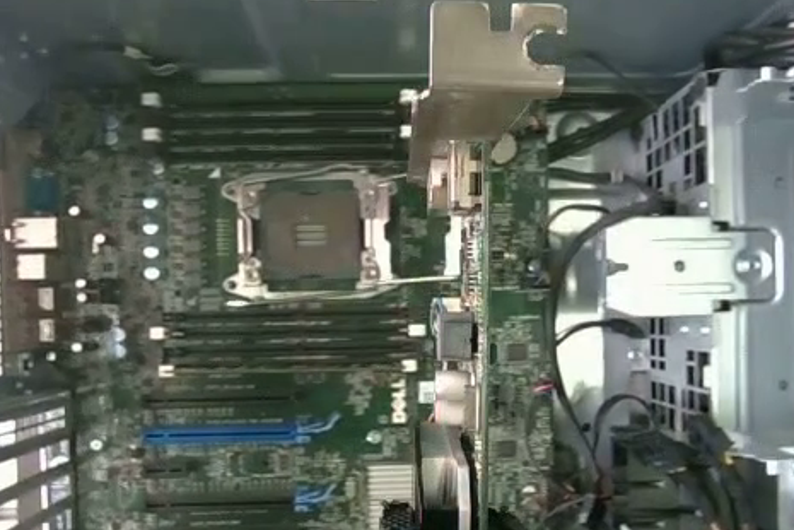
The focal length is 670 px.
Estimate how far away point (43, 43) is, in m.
0.334
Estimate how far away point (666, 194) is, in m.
0.386
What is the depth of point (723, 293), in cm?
32.7
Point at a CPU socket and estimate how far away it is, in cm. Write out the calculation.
Position in the image: (311, 231)
Edges: (238, 236), (385, 232)
Apparent span = sqrt((385 - 238)^2 + (236 - 232)^2) = 147 px
Real span ≈ 8.7 cm
Distance from the camera = focal length * real span / apparent span = 670 * 8.7 / 147 = 39.7 cm
